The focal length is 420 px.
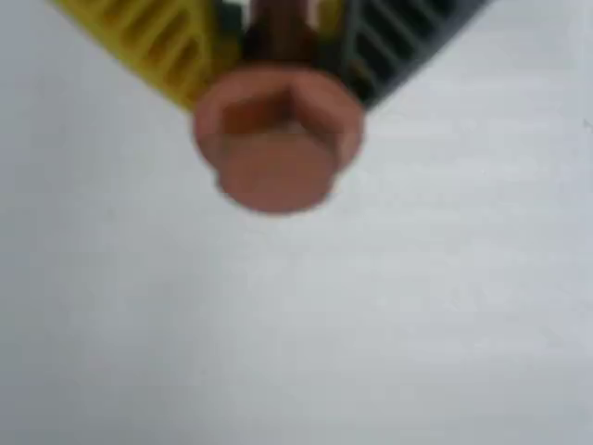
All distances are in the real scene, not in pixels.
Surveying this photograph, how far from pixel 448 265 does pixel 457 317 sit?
0.031 meters

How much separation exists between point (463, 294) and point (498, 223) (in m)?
0.047

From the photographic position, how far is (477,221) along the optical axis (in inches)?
10.05

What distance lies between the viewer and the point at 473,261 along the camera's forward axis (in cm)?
25.3

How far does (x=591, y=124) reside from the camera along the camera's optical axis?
9.74 inches

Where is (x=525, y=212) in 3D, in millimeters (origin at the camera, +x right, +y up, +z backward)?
(137, 6, -250)

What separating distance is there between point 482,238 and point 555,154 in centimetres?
6.6

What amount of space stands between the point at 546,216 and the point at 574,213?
15 millimetres

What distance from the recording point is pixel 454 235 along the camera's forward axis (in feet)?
0.843

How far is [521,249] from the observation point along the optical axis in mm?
248

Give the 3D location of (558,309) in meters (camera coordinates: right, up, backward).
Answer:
(0.149, -0.049, -0.239)

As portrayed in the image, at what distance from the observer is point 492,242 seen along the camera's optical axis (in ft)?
0.826

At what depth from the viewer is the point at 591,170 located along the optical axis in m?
0.245

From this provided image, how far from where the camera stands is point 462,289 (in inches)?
9.91
